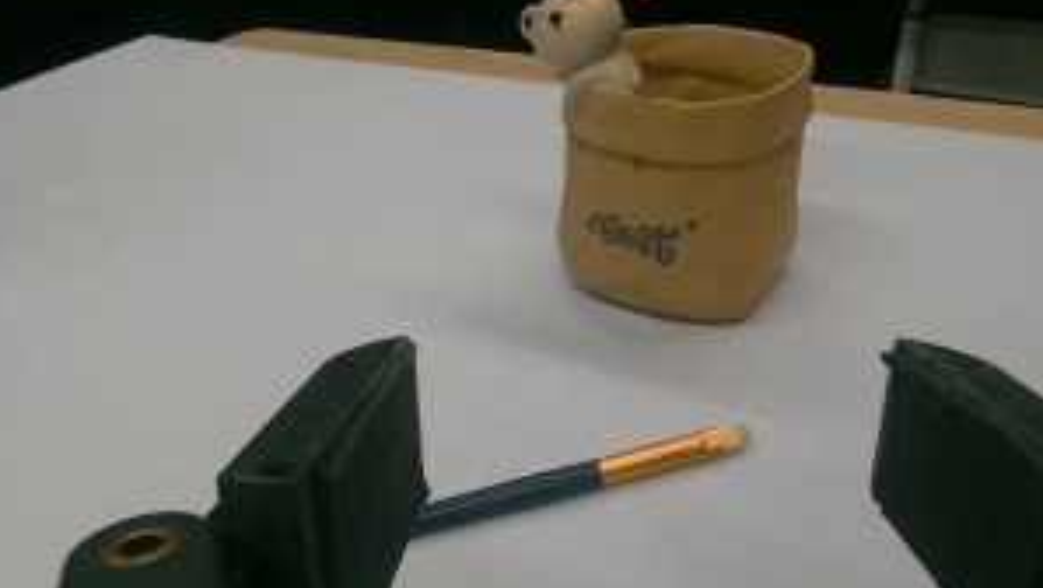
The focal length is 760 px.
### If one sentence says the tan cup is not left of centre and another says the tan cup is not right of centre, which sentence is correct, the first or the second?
The first.

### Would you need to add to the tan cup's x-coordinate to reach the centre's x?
No.

